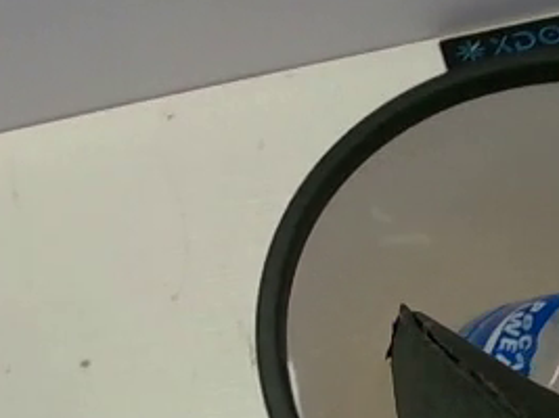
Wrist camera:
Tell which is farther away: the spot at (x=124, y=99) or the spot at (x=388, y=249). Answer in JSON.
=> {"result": "spot at (x=124, y=99)"}
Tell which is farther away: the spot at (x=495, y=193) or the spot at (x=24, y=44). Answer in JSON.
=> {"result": "spot at (x=24, y=44)"}
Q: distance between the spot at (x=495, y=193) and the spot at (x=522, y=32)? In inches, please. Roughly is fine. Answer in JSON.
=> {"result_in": 14}
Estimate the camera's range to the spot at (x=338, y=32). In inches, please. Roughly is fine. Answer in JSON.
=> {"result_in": 24}
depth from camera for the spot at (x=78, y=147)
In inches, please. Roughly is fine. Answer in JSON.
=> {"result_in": 25}
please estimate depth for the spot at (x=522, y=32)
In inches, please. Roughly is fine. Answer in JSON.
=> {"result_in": 24}
